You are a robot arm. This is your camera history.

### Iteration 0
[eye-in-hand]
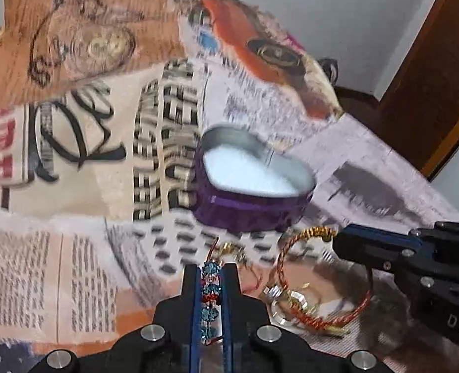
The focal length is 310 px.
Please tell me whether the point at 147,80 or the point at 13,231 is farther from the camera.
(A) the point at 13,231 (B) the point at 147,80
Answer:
B

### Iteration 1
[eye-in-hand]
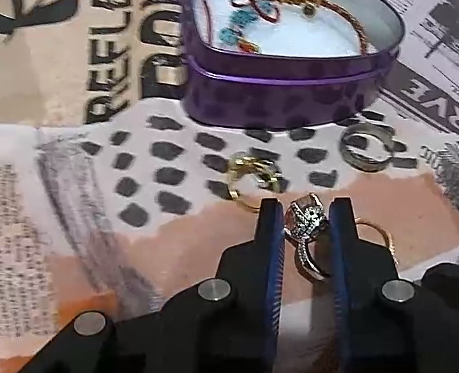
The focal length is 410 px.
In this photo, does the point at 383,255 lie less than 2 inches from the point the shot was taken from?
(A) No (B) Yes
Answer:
A
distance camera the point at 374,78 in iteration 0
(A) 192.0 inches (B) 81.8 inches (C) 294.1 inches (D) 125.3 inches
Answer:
B

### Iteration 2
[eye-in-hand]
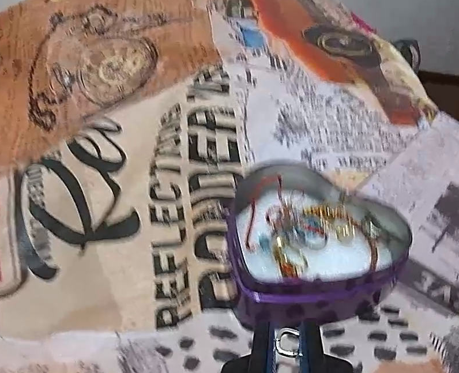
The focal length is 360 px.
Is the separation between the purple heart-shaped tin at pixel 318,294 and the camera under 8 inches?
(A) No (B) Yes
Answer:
B
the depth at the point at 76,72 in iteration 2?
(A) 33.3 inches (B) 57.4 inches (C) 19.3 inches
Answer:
C
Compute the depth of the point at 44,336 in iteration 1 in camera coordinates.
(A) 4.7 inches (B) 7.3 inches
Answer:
A

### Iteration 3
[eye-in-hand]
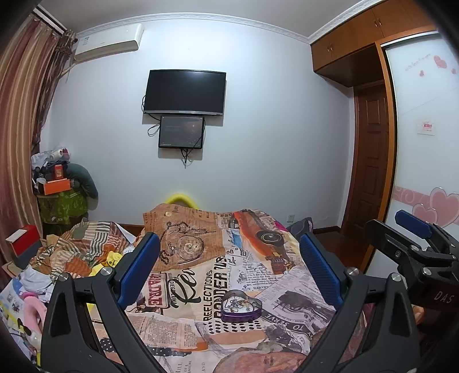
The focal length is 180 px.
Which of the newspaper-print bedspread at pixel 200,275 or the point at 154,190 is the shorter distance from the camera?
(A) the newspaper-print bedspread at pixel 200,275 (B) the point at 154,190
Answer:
A
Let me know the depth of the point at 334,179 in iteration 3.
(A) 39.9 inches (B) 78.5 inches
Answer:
B
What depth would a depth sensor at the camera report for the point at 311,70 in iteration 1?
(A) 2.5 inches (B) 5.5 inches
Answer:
B
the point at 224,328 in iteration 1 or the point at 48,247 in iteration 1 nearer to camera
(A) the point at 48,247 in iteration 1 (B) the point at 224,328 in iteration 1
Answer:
B
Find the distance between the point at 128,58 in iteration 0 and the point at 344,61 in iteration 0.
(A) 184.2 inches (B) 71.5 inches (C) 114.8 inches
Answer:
B
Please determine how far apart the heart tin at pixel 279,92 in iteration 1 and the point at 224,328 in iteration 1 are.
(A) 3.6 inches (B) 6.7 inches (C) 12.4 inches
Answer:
A
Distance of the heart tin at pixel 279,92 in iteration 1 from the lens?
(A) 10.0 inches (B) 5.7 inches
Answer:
B
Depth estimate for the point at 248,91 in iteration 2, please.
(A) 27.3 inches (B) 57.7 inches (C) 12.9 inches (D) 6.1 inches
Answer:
C
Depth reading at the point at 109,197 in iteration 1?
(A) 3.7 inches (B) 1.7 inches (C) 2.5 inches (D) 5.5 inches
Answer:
D
